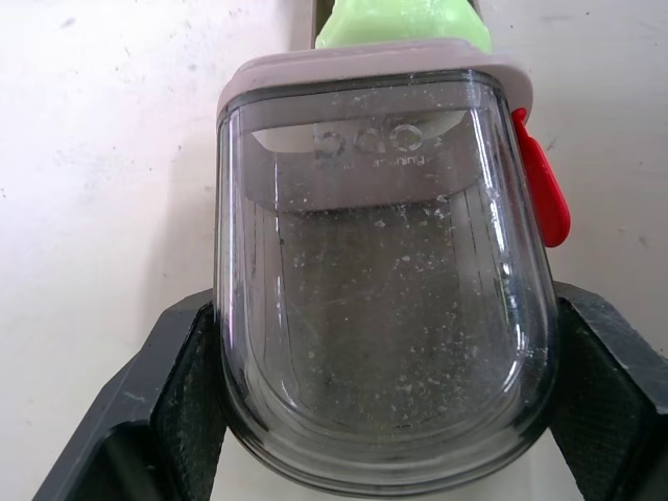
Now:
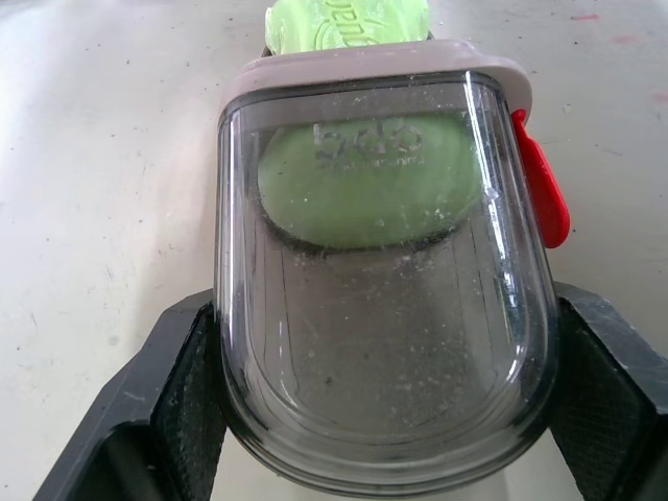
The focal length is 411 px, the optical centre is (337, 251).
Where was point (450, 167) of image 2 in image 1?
moved
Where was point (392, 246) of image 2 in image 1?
moved
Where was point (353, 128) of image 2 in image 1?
moved
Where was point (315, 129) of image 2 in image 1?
moved
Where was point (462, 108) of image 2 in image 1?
moved
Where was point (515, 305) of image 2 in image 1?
moved
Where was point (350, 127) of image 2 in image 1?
moved
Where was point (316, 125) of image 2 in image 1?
moved
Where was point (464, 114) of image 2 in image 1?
moved
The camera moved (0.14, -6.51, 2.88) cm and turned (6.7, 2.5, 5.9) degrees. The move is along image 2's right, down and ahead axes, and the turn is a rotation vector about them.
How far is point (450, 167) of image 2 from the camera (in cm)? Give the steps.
Same point in image 1: it moved, so can't triangulate
Depth ≈ 8.2 cm
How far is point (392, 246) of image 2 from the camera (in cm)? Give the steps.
Same point in image 1: it moved, so can't triangulate
Depth ≈ 8.1 cm
